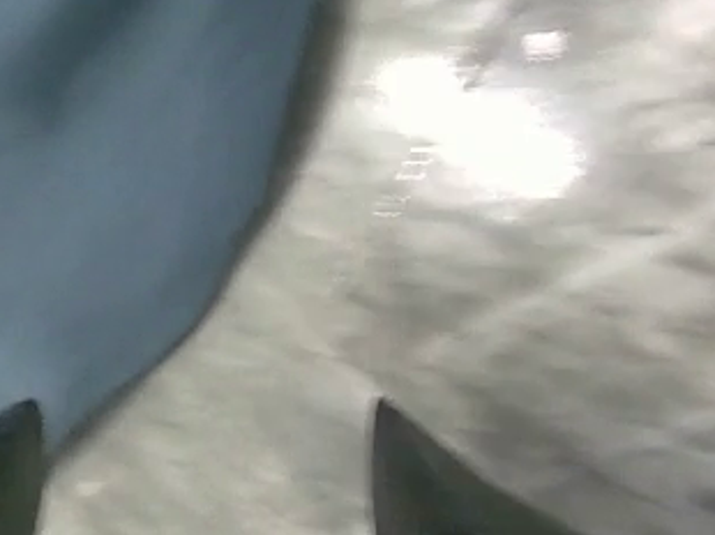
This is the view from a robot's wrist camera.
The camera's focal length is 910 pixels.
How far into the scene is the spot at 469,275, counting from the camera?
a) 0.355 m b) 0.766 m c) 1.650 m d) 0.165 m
d) 0.165 m
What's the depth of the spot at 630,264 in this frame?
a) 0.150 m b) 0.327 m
a) 0.150 m
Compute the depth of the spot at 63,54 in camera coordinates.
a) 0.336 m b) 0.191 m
b) 0.191 m
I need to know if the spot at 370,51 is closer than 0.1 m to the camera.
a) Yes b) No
b) No
